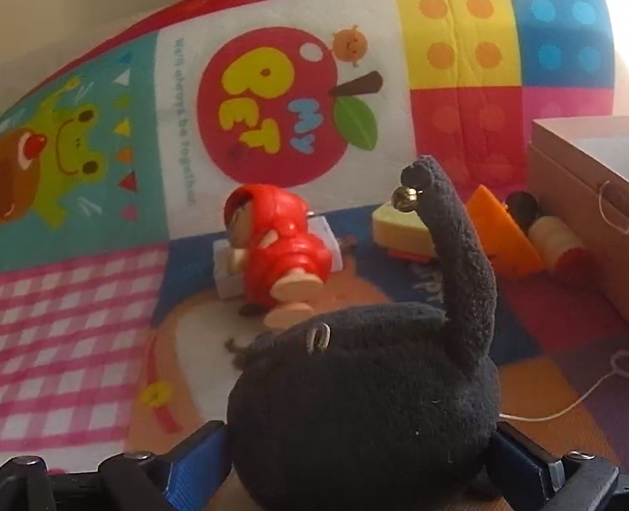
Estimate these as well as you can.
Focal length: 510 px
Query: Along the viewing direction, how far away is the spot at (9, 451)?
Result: 21.2 cm
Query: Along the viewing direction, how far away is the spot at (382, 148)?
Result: 39.2 cm
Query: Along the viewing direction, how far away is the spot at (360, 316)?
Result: 12.4 cm
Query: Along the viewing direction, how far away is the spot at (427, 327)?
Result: 11.9 cm
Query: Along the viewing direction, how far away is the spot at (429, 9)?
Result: 37.4 cm
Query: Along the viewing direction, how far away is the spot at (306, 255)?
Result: 25.9 cm
